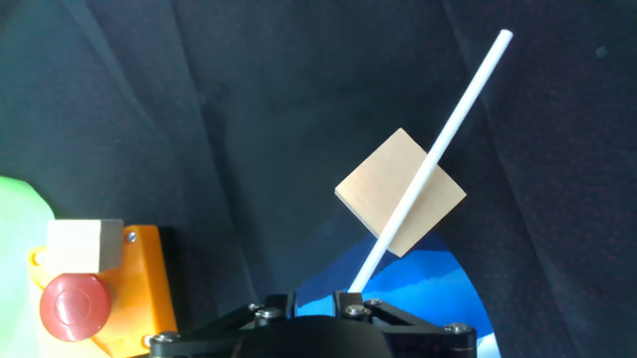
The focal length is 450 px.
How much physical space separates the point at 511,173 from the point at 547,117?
0.171 ft

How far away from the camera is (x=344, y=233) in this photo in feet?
1.112

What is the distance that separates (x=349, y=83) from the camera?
35.2 cm

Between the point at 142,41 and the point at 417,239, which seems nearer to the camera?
the point at 417,239

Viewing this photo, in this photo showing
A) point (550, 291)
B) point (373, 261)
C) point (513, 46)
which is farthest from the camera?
point (513, 46)

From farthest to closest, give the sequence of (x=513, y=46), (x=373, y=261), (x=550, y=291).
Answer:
1. (x=513, y=46)
2. (x=550, y=291)
3. (x=373, y=261)

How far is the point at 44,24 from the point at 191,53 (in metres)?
0.121

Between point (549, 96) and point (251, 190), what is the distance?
240 millimetres

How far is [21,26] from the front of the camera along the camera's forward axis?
359 mm

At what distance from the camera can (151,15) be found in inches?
14.17

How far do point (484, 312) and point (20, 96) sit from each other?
39.1 centimetres

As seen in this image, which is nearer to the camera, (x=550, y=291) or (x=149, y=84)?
(x=550, y=291)

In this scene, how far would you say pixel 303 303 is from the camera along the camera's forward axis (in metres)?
0.333

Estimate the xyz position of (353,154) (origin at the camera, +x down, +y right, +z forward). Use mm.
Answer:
(-16, 25, 345)

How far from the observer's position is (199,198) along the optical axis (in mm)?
343

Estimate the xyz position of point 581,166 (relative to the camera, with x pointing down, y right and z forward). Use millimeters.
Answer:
(-6, 196, 341)

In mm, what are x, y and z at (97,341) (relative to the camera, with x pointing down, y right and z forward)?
(100, -134, 270)

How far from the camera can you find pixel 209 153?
1.137 ft

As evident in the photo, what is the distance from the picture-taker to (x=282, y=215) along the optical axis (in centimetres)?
34.1

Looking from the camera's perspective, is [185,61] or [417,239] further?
[185,61]

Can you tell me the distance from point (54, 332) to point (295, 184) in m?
0.178

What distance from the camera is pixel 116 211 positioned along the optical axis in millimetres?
343

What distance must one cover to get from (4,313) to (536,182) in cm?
40.8
